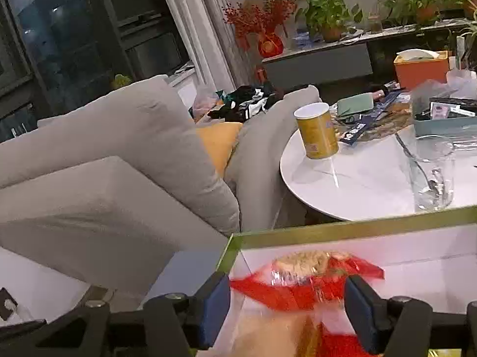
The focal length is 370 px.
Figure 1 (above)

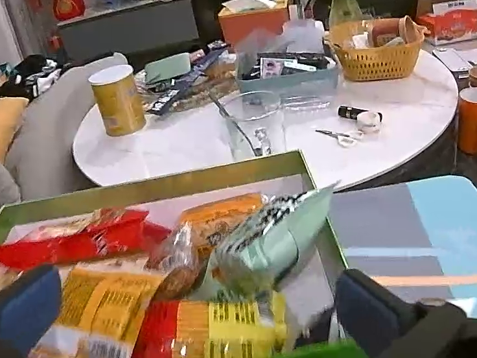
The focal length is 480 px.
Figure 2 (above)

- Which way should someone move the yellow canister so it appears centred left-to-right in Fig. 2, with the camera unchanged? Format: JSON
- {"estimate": "right"}
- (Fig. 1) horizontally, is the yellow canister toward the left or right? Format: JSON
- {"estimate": "right"}
